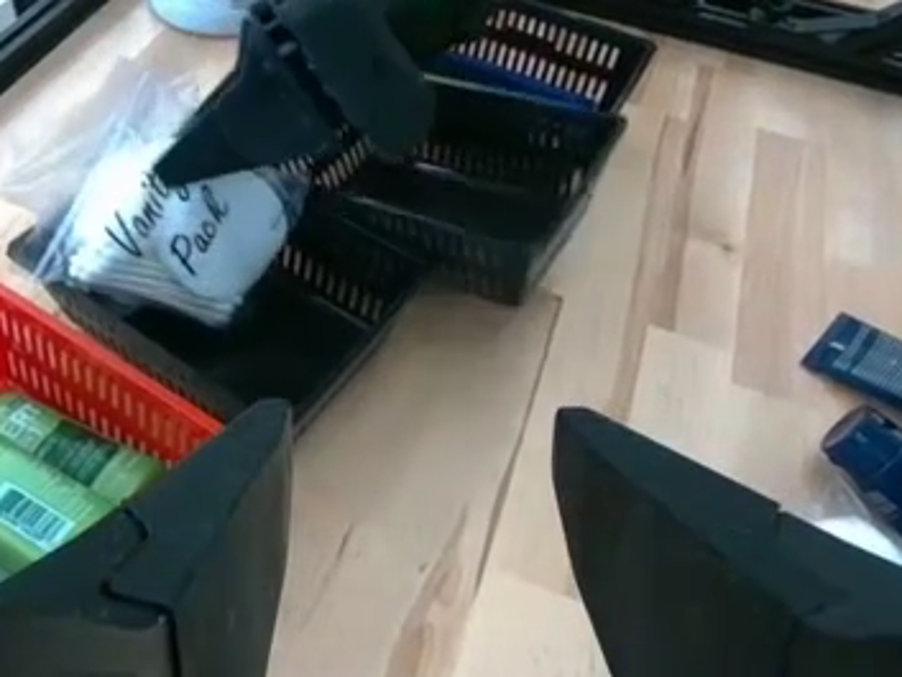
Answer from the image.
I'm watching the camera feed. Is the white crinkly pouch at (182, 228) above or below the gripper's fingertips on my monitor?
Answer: above
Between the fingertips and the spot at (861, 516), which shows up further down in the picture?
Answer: the spot at (861, 516)
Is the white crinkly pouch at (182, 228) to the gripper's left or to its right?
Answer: left
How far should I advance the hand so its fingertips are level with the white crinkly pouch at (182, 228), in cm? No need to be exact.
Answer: roughly 25 cm
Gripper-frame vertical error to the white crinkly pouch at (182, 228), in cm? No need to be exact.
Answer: 4 cm down
